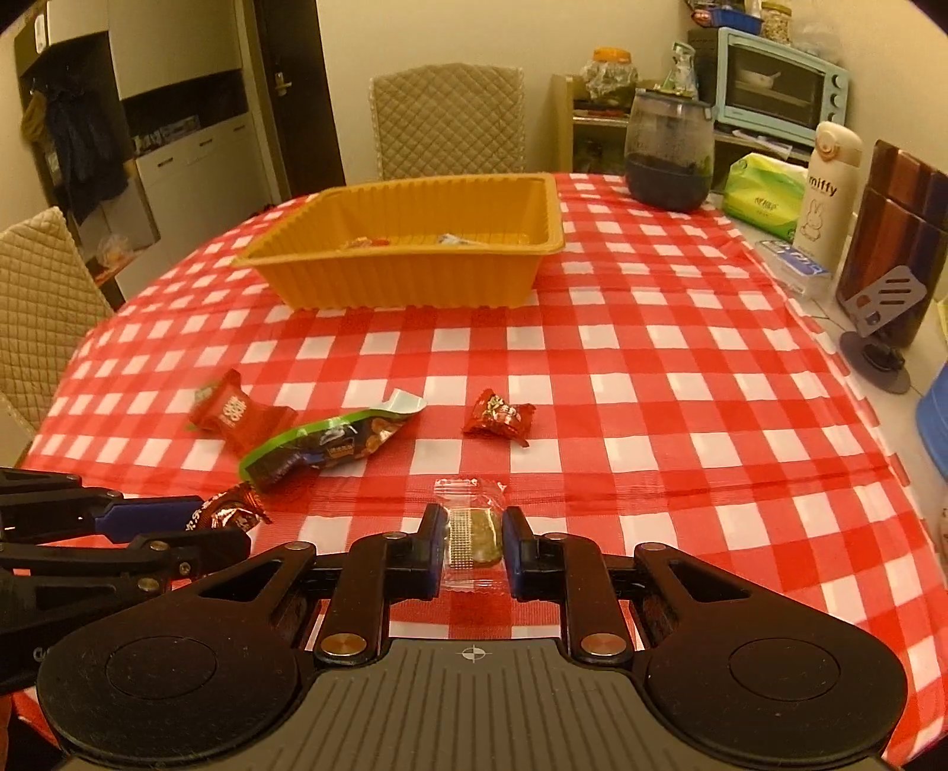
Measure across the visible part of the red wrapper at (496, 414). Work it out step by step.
True size ≈ 3.5 cm
Edge pixels: (472, 409), (531, 423)
Size in the image = √((531 - 472)² + (423 - 409)²) = 61 px
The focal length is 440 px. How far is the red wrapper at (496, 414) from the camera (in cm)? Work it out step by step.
Depth = focal length · true size / size in the image = 440 · 3.5 / 61 = 25.2 cm
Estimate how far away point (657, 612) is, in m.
0.070
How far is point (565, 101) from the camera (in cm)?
87.1
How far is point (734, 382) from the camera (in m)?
0.275
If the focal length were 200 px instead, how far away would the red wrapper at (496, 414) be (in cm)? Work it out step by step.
Depth = focal length · true size / size in the image = 200 · 3.5 / 61 = 11.5 cm
